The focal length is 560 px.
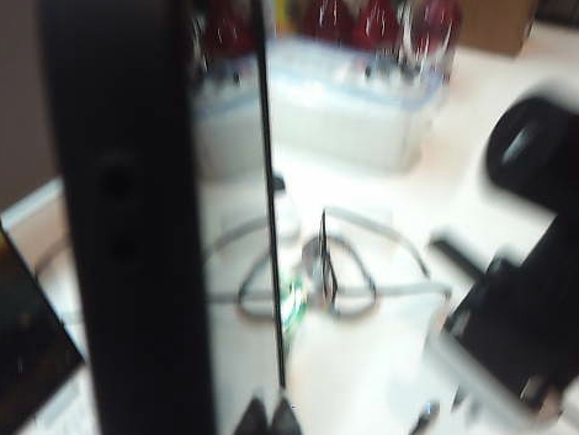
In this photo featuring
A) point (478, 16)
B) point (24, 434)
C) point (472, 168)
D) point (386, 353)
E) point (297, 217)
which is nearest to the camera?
point (24, 434)

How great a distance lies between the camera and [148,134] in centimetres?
6.5

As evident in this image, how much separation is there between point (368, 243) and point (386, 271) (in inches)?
2.01

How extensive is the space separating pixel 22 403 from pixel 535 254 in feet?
1.384

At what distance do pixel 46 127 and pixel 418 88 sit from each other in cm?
48.7

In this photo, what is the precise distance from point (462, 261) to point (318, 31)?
2.200 ft

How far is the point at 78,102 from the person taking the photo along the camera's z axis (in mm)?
64

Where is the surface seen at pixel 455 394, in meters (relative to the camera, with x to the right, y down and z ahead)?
(0.154, 0.165, 0.525)

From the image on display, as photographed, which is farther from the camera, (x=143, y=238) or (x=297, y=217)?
(x=297, y=217)

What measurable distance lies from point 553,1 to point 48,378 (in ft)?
4.506

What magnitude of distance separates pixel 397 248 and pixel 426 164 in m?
0.210

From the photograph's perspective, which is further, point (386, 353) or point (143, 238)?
point (386, 353)

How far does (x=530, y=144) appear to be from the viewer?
0.289m

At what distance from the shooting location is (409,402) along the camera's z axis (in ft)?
1.701

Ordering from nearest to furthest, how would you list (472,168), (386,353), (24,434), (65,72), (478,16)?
1. (65,72)
2. (24,434)
3. (386,353)
4. (472,168)
5. (478,16)

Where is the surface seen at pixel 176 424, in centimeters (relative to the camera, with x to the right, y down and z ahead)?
(-1.4, 2.7, 7.3)

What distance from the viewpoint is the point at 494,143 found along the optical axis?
1.029 feet

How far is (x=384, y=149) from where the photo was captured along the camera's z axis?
78.5cm

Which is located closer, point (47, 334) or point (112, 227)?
point (112, 227)

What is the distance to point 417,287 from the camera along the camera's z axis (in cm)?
63.4

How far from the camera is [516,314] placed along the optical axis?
1.083 ft

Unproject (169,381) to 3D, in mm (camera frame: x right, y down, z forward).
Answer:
(-15, 21, 72)

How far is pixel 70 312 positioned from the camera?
594 mm
